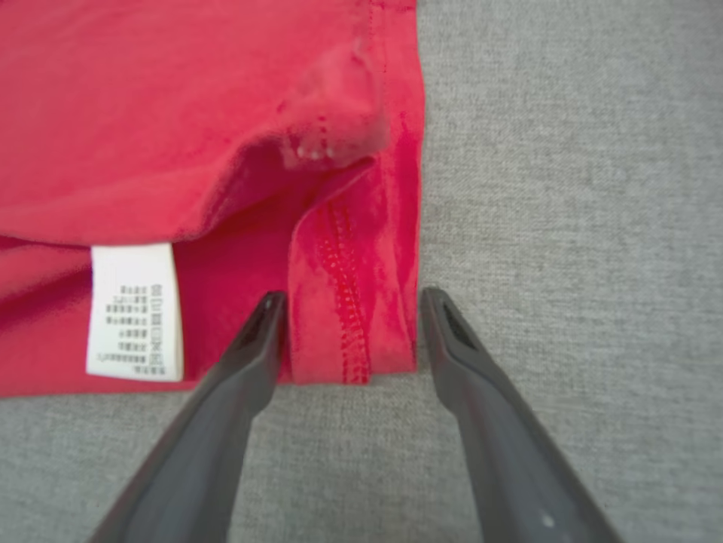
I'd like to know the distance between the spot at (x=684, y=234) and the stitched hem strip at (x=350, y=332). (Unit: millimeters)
Approx. 94 mm.
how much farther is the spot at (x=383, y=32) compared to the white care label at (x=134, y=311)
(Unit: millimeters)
Approx. 50 mm.
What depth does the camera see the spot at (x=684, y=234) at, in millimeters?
Approx. 104 mm.
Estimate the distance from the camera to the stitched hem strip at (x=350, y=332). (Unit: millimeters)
Approx. 96 mm.
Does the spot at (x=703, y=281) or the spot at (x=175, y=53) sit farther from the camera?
The spot at (x=175, y=53).
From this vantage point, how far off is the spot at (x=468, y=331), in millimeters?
Approx. 89 mm.
